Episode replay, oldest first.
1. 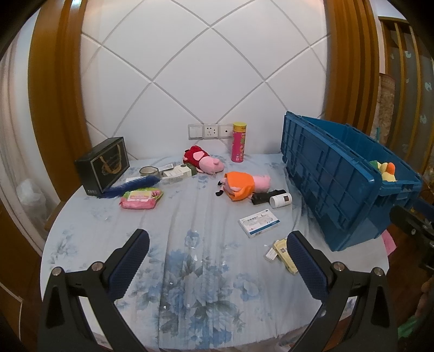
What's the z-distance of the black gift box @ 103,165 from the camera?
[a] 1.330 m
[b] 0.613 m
b
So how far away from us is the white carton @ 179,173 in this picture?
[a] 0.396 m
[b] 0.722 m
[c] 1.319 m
b
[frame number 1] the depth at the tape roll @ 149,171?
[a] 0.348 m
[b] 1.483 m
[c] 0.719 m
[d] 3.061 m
c
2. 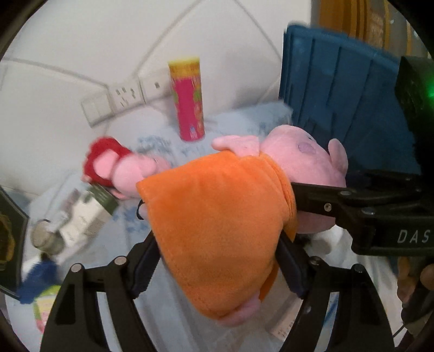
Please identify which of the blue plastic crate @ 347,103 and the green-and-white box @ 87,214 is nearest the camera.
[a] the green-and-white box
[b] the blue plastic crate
b
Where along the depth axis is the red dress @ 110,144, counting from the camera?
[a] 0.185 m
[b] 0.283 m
b
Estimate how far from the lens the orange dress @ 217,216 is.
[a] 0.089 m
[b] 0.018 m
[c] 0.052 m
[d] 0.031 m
a
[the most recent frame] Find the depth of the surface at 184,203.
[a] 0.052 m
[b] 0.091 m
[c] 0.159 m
b
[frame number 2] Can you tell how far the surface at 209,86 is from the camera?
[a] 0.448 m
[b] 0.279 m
a
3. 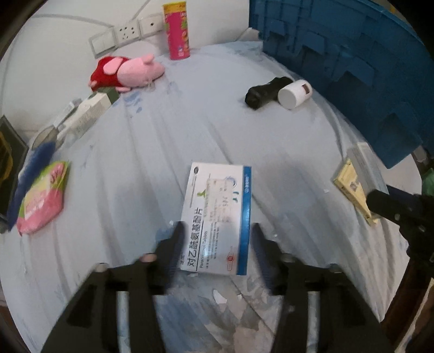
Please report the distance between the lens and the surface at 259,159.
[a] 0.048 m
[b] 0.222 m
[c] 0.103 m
b
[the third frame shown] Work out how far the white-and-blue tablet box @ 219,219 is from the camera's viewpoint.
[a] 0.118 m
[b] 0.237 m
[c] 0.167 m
c
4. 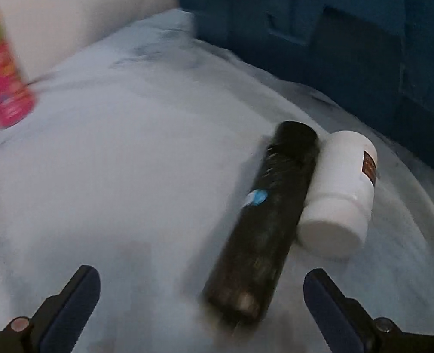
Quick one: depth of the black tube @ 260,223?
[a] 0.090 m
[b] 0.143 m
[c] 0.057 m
b
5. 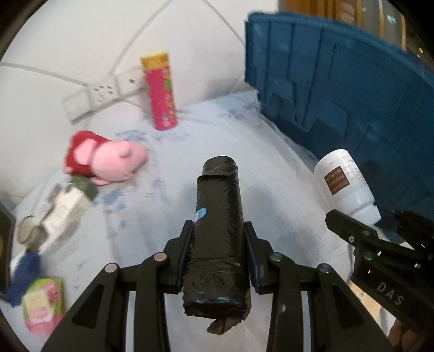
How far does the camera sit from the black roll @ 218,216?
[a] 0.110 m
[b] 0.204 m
a
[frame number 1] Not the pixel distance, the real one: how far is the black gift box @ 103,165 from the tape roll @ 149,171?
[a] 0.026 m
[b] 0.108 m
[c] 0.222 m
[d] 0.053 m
c
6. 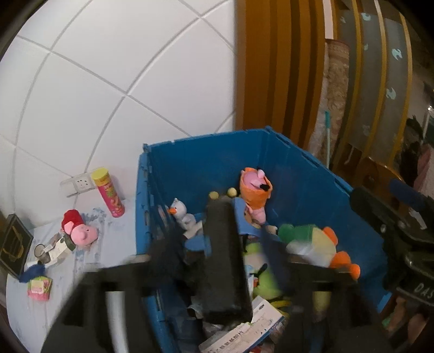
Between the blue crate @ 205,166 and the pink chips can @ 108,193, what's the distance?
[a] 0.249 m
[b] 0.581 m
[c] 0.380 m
c
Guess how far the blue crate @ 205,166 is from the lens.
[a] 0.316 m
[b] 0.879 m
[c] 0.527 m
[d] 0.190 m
c
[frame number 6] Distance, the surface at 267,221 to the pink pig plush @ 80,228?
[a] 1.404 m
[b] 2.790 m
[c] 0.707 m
c
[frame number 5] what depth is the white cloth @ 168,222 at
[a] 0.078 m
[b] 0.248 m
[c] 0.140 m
b
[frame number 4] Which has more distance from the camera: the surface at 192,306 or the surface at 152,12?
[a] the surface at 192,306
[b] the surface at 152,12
b
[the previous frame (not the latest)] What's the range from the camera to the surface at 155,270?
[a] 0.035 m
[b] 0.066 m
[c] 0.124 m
b
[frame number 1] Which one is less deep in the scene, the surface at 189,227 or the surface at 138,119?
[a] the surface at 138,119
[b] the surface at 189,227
b
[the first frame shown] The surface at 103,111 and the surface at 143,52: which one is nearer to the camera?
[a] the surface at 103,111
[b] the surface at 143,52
b
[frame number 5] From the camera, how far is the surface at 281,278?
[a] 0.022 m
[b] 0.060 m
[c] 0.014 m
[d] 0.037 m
b
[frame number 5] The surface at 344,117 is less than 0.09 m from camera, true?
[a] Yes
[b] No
b
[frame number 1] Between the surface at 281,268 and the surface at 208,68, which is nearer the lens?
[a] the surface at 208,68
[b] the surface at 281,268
b
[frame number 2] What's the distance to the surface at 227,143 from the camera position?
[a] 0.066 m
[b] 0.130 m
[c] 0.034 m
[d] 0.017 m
b
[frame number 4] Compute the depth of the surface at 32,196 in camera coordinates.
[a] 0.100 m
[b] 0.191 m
b
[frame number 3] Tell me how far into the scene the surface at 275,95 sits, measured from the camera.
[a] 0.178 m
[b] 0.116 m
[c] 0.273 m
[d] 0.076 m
c
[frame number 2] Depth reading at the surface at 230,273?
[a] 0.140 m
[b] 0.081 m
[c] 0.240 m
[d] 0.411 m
b
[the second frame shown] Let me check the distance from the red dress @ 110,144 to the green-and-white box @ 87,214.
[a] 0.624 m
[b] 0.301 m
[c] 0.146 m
c
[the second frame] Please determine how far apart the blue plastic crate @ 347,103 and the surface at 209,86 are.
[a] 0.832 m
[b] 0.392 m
b
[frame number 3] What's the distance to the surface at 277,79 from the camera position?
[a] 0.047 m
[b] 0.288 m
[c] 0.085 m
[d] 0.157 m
b
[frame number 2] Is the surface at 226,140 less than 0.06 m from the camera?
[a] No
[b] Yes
a
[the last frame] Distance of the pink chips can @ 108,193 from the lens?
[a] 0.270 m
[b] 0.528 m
b
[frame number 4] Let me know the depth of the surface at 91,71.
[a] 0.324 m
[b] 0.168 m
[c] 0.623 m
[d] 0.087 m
a
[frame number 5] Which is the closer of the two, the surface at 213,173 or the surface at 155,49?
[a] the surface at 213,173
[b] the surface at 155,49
a
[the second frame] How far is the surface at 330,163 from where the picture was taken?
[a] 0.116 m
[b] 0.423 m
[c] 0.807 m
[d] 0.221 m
a
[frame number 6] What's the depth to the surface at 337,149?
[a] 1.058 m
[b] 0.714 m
a
